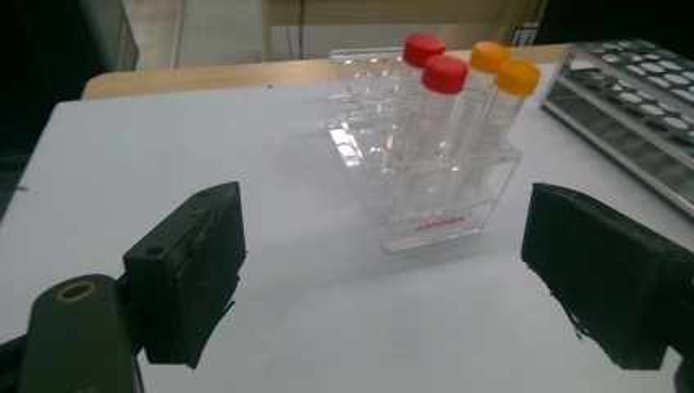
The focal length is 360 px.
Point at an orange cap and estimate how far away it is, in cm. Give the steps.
Pixel: (519, 72)
Endpoints: (500, 71), (536, 83)
Size in pixels = √((536 − 500)² + (83 − 71)²) = 38 px
Physical size ≈ 1.9 cm
Distance from the camera = focal length × physical size ÷ size in pixels = 360 × 1.9 ÷ 38 = 18.0 cm
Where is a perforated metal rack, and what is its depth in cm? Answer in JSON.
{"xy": [621, 92], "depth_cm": 32.7}
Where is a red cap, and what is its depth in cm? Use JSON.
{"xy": [424, 45], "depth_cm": 18.0}
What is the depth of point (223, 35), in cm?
220.1
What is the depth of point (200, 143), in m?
0.31
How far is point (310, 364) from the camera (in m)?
0.19
